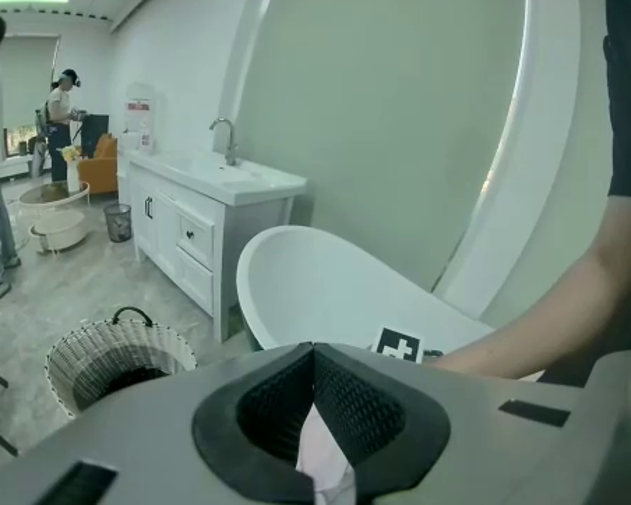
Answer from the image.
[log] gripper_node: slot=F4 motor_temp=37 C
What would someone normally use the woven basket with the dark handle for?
It is normally used for holding or carrying things such as laundry.
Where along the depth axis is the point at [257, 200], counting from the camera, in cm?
The point at [257, 200] is at a depth of 76.6cm.
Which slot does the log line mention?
F4
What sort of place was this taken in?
An indoor room with bathroom fixtures
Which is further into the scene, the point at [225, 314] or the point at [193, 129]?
In terms of distance to the camera, between the point at [225, 314] and the point at [193, 129] the larger belongs to the point at [193, 129].
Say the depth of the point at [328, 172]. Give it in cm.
The distance from the camera to the point at [328, 172] is 114.7cm.
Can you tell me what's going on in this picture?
A gripper's dark jaws are in the foreground with someone's bare arm at the right, in front of a white tub, a sink cabinet and a wicker basket, while a person wearing a headset stands in the background.
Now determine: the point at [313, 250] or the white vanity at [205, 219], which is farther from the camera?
In this photo, of the point at [313, 250] and the white vanity at [205, 219], the more distant one is the point at [313, 250].
